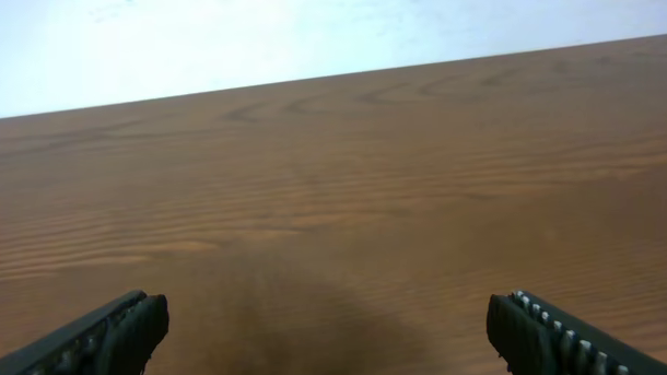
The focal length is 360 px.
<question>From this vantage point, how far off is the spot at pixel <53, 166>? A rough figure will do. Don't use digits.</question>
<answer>four hundred twenty-nine millimetres</answer>
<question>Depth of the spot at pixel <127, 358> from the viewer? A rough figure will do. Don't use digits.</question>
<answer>eighty-two millimetres</answer>
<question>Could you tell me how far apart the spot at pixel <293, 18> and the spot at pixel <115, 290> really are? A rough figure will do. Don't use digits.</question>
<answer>four hundred forty millimetres</answer>
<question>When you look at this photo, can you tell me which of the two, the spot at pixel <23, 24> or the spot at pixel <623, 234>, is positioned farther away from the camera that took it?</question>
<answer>the spot at pixel <23, 24></answer>
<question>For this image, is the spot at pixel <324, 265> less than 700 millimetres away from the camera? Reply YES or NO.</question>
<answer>YES</answer>
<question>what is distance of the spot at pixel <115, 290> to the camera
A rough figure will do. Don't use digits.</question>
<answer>two hundred eighty-three millimetres</answer>
